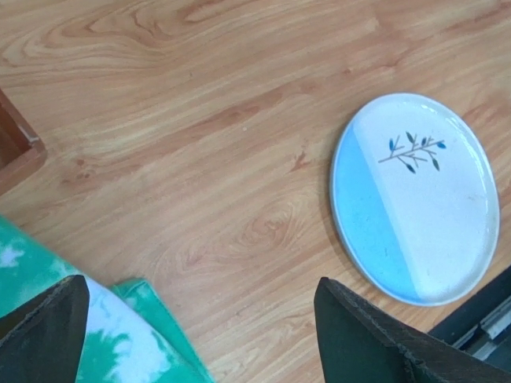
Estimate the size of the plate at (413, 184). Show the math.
Real size ≈ 21.0 cm
Opposite edges: (388, 95), (440, 304)
Size in pixels = sqrt((440 - 388)^2 + (304 - 95)^2) = 215 px
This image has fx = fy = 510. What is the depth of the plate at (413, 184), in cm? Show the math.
Distance = focal length * real size / size in pixels = 510 * 21.0 / 215 = 49.8 cm
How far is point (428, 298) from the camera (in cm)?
48.6
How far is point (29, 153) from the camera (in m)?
0.33
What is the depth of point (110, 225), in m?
0.39
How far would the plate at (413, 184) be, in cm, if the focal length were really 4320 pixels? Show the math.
Distance = focal length * real size / size in pixels = 4320 * 21.0 / 215 = 422.0 cm
